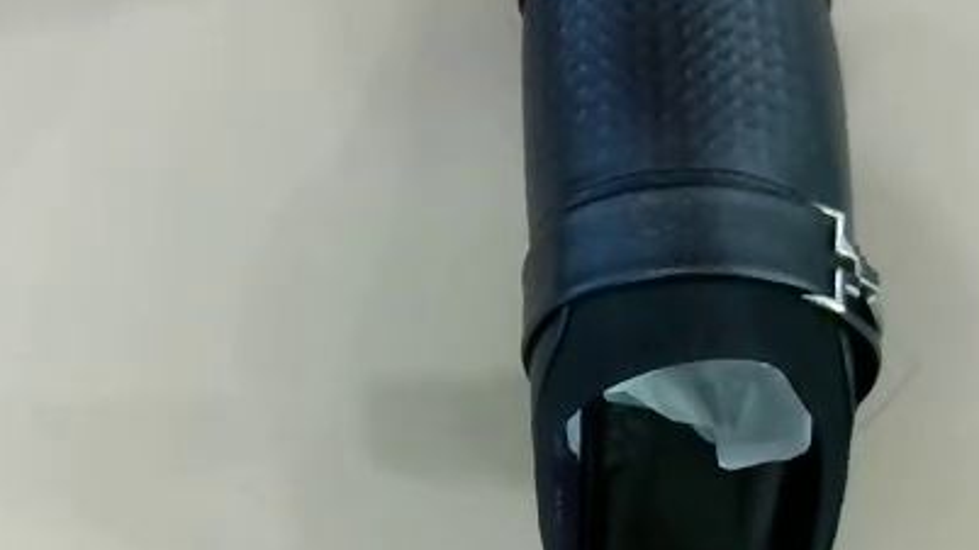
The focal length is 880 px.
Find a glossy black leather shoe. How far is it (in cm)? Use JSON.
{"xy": [685, 100], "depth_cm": 18.1}
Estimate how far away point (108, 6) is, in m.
0.26
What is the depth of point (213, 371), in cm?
28.9
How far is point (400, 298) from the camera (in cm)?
27.2
